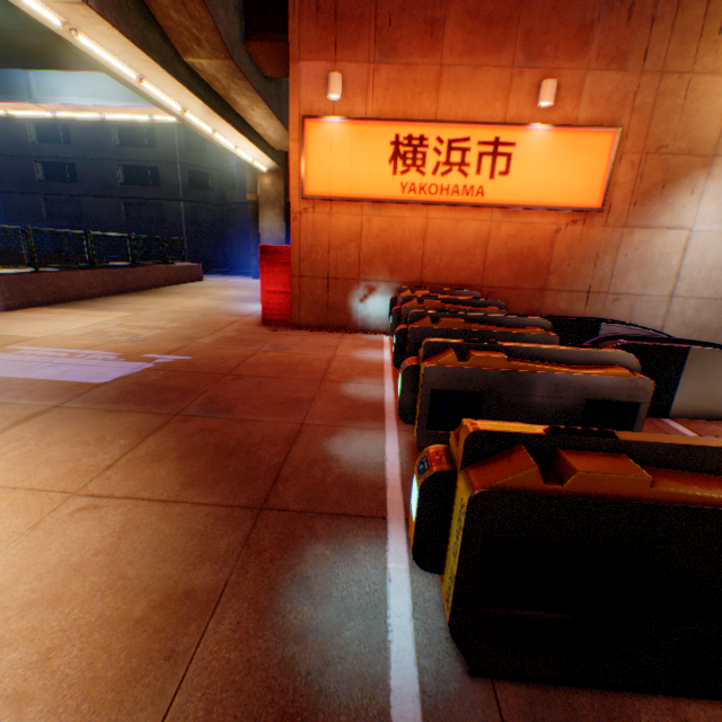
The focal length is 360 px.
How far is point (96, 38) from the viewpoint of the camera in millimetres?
7965

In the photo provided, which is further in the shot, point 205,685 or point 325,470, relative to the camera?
point 325,470

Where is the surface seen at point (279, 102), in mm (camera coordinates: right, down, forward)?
(-3216, -10181, 14195)

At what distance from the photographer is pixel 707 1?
7066mm

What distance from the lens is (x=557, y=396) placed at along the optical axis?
10.4ft

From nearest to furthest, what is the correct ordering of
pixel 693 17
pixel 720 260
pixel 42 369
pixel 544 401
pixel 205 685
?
pixel 205 685
pixel 544 401
pixel 42 369
pixel 693 17
pixel 720 260

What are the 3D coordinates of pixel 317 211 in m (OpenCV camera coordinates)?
(-1.03, -3.54, 8.55)

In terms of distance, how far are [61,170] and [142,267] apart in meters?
28.5

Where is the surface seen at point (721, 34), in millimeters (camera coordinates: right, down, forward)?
(7188, -6513, 7199)

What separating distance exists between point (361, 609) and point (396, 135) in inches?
339

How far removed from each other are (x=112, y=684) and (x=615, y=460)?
249 centimetres

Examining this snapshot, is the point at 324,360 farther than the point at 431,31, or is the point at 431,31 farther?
the point at 431,31

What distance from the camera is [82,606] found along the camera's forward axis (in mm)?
2020

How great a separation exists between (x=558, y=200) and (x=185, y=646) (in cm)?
958

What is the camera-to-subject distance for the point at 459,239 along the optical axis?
8562mm

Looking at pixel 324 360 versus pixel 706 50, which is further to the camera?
pixel 706 50

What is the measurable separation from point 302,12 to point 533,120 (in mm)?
5323

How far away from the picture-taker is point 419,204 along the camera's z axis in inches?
324

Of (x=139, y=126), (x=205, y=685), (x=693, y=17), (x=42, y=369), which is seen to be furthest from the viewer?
(x=139, y=126)

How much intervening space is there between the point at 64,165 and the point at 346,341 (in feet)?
130

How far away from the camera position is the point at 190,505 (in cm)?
284

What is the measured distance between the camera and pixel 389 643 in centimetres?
191

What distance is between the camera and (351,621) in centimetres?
201
